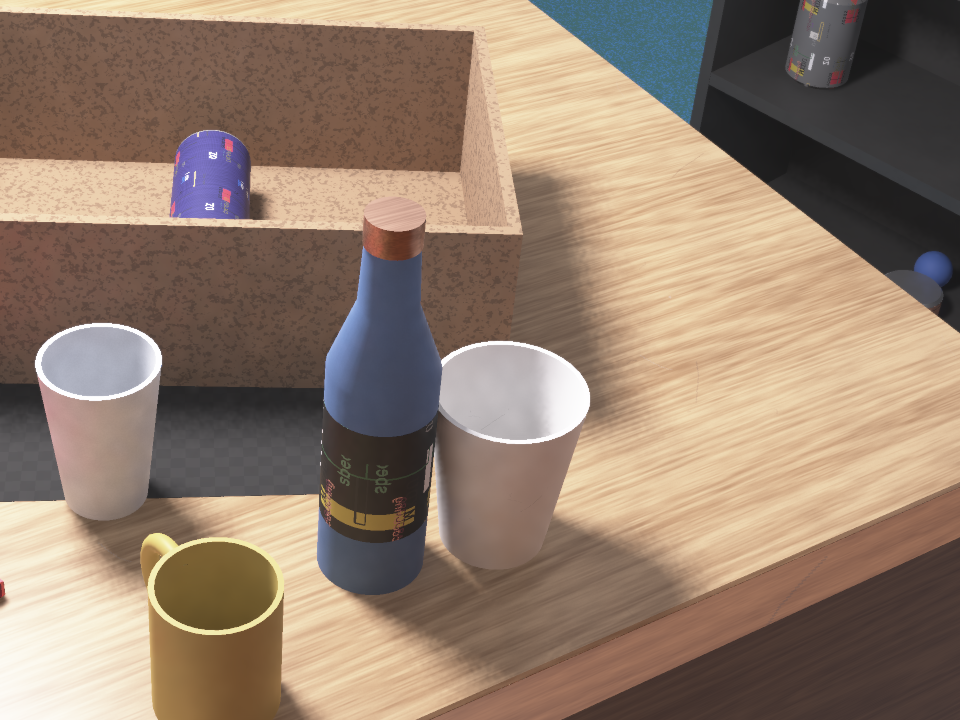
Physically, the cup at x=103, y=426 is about 11.0 cm in length.
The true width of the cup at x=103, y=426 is 5.9 cm.
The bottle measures 5.8 cm across.
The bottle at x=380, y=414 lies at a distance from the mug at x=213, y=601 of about 13.0 cm.
